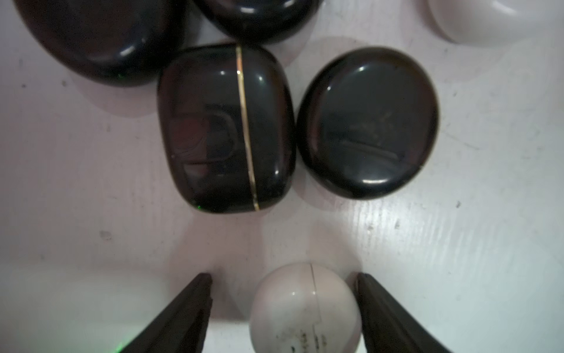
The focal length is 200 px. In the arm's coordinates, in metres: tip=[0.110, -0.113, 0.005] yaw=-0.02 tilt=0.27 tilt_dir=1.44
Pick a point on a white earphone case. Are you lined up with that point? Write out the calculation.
White earphone case: pixel (304, 305)
Going straight down, the gripper lands at: (283, 285)
Error right in the picture ~ 0.008 m
Error up in the picture ~ 0.005 m, after correcting for the viewing angle (in raw pixels, the point is below the landing spot)
Picture right, in the arm's axes = (cos(yaw), sin(yaw)) = (cos(-0.02), sin(-0.02)) = (1.000, -0.020)
Picture up, in the arm's axes = (-sin(yaw), cos(yaw)) = (0.020, 1.000)
Move = error right * picture right + error up * picture up = 0.008 * (1.000, -0.020) + 0.005 * (0.020, 1.000) = (0.008, 0.005) m
Target = tip + move = (0.110, -0.113) + (0.008, 0.005) = (0.118, -0.108) m
Length of the move = sqrt(0.008**2 + 0.005**2) = 0.009 m
Lined up (within 0.02 m)? 0.009 < 0.02, so yes
